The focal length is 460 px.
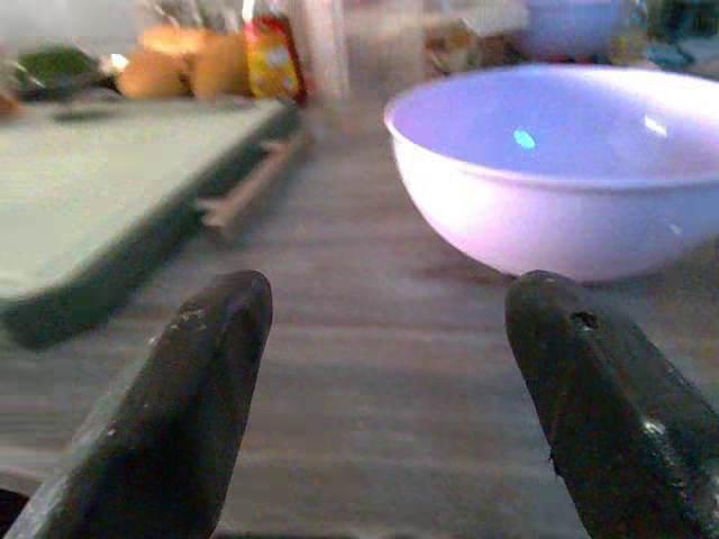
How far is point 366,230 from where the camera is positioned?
238 mm

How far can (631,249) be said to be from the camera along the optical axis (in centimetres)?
14.6

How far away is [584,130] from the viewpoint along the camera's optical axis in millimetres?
229

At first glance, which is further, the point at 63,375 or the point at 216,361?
the point at 63,375

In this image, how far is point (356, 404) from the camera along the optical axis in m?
0.150

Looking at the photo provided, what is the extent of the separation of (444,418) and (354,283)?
7.8 cm

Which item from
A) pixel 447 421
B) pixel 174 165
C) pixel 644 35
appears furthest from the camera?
pixel 644 35

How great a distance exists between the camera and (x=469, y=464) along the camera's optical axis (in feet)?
0.428

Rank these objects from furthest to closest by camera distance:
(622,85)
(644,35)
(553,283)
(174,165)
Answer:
(644,35)
(174,165)
(622,85)
(553,283)

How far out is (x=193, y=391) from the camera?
61 millimetres

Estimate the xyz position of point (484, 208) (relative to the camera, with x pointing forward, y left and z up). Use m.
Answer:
(0.149, -0.038, 0.021)

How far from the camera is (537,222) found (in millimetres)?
143

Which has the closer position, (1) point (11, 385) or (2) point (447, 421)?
(2) point (447, 421)

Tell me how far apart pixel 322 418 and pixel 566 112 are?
7.62 inches

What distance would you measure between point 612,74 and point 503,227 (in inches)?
5.29

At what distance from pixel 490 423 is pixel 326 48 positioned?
12.07 inches

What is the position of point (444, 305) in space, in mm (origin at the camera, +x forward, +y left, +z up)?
(186, -31, -14)

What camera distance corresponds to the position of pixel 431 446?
0.136 meters

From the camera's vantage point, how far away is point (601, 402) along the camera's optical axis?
6.5 cm

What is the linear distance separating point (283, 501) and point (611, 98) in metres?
0.229

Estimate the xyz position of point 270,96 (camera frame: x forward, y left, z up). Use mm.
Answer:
(429, 92, 167)

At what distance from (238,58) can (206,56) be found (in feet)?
0.101
